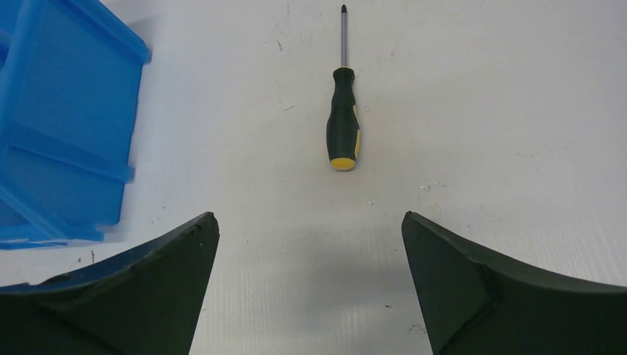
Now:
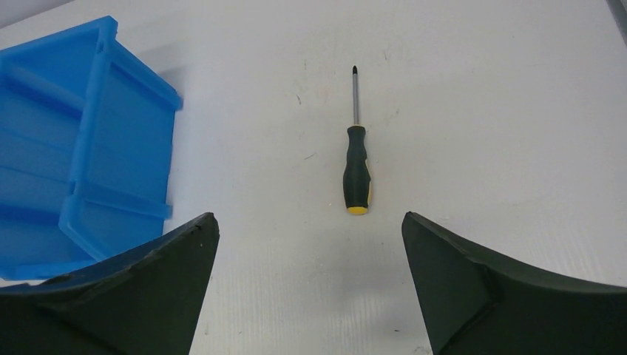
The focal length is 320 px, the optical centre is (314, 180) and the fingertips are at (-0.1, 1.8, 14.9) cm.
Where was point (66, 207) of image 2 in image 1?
out of view
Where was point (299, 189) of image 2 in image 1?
[277, 144]
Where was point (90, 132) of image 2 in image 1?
[19, 64]
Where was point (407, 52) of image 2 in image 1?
out of view
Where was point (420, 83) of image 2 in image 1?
[419, 20]
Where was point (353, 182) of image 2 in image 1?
[338, 131]
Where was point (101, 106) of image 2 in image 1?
[38, 38]
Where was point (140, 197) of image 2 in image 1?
[94, 153]
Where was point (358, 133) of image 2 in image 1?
[345, 76]
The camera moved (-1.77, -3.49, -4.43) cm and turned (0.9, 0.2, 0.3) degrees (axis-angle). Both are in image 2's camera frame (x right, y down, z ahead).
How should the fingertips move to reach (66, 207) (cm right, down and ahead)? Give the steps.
In image 1: out of view, so can't triangulate
Depth by eye ≈ 24.6 cm
Right of the camera = (x − centre x) × depth ÷ focal length = (66 − 314) × 24.6 ÷ 320 = -19.1 cm
Down from the camera = (y − centre y) × depth ÷ focal length = (207 − 180) × 24.6 ÷ 320 = 2.1 cm
From the fingertips = (right, down, depth) − fingertips = (-19.1, 2.1, 24.6) − (-0.1, 1.8, 14.9) = (-19.0, 0.3, 9.7) cm
Between the fingers? no
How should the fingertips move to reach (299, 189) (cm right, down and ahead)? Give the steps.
In image 1: (277, 144)
Lens distortion: small
Corrected for the turn = (277, 144) rotated by (-0.9, -0.2, -0.3) degrees = (276, 149)
Disparity in y = 149 − 189 = -40 px
Pixels from centre = 149 − 180 = -31 px
Depth = (focal length × move down − pixels from centre × move ahead) ÷ disparity = (320 × (-3.49) − (-31) × (-4.43)) ÷ (-40) = (-1116.8 − 137.33) ÷ (-40) = -1254.13 ÷ (-40) = 31.4 cm
Right of the camera = (x − centre x) × depth ÷ focal length = (299 − 314) × 31.4 ÷ 320 = -1.5 cm
Down from the camera = (y − centre y) × depth ÷ focal length = (189 − 180) × 31.4 ÷ 320 = 0.9 cm
From the fingertips = (right, down, depth) − fingertips = (-1.5, 0.9, 31.4) − (-0.1, 1.8, 14.9) = (-1.4, -0.9, 16.5) cm
Between the fingers? no
